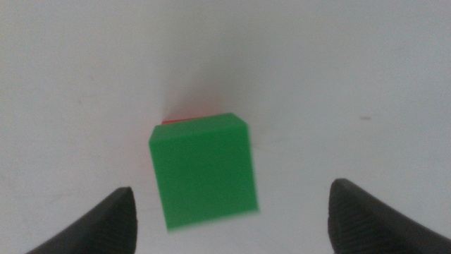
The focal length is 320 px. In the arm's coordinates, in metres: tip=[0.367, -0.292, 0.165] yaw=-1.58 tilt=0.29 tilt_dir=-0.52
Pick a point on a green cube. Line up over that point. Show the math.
Green cube: pixel (203, 169)
Going straight down, the gripper lands at: (225, 178)
Gap right in the picture ≈ -0.011 m
Gap up in the picture ≈ 0.005 m
Picture right, in the arm's axes = (cos(yaw), sin(yaw)) = (cos(-1.58), sin(-1.58)) = (-0.009, -1.000)
Picture up, in the arm's axes = (-sin(yaw), cos(yaw)) = (1.000, -0.009)
Move = gap right * picture right + gap up * picture up = -0.011 * (-0.009, -1.000) + 0.005 * (1.000, -0.009) = (0.005, 0.011) m
Target = tip + move = (0.367, -0.292) + (0.005, 0.011) = (0.372, -0.281) m
Distance to move = sqrt(0.005^2 + 0.011^2) = 0.012 m
Lined up before moving (within 0.02 m)? 0.012 < 0.02, so yes
